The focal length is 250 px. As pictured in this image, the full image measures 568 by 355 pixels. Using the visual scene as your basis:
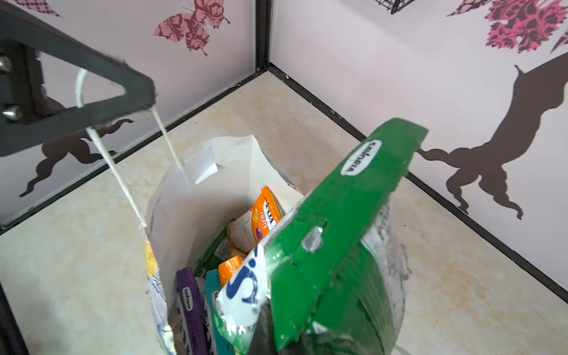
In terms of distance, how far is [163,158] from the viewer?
53.9cm

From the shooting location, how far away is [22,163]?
44.9 centimetres

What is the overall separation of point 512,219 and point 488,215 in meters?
0.04

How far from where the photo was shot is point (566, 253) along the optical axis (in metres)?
0.48

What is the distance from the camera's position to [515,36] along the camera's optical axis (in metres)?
0.37

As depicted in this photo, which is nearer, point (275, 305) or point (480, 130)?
point (275, 305)

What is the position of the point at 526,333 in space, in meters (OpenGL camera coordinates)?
(0.418, -0.253, -0.445)

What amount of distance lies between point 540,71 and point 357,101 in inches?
12.25

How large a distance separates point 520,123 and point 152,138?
2.395 ft

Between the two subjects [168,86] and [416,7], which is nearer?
[416,7]

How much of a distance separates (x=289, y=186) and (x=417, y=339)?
36.3 centimetres

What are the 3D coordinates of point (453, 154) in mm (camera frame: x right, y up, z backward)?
(353, 46, -527)

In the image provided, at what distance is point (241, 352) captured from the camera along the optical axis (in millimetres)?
85

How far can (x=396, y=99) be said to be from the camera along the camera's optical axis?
54.5 centimetres

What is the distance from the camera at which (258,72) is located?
0.76 metres

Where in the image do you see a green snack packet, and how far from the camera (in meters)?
(344, 233), 0.084 meters

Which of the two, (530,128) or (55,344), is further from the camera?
(530,128)

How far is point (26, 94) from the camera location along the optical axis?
12.3cm
